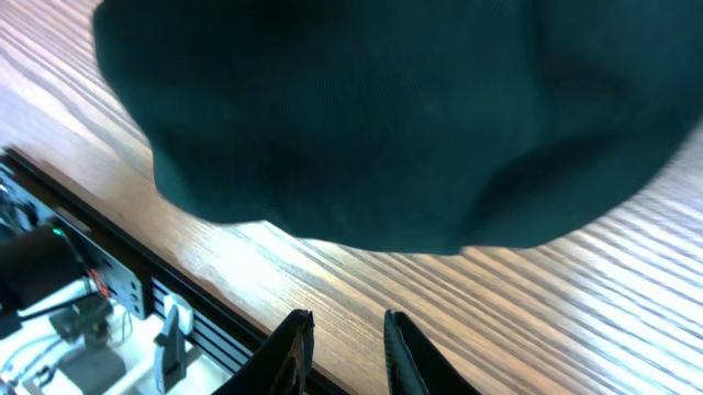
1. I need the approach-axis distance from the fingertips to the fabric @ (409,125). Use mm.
89
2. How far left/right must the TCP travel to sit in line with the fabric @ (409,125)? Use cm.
2.7 to the right
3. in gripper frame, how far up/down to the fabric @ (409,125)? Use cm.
3.3 up
